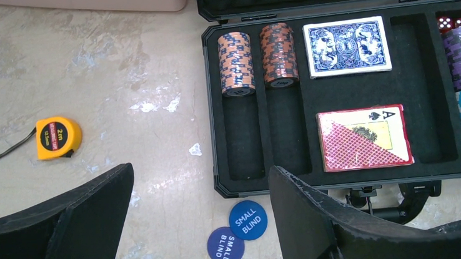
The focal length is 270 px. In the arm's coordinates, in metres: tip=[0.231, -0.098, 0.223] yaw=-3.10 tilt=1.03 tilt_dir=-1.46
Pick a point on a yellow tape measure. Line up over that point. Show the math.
Yellow tape measure: at (57, 130)
Spot straight below the gripper: (220, 174)
Gap right in the picture ≈ -0.225 m
Gap up in the picture ≈ 0.056 m
Picture right, in the arm's axes = (cos(yaw), sin(yaw)) = (cos(-3.10), sin(-3.10)) = (-0.999, -0.042)
Picture up, in the arm's axes = (-sin(yaw), cos(yaw)) = (0.042, -0.999)
Move = gap right * picture right + gap up * picture up = -0.225 * (-0.999, -0.042) + 0.056 * (0.042, -0.999) = (0.227, -0.046) m
Goal = tip + move = (0.231, -0.098) + (0.227, -0.046) = (0.458, -0.144) m
Distance to move = sqrt(0.227^2 + (-0.046)^2) = 0.232 m
Lined up before moving (within 0.02 m)? 0.232 >= 0.02, so no
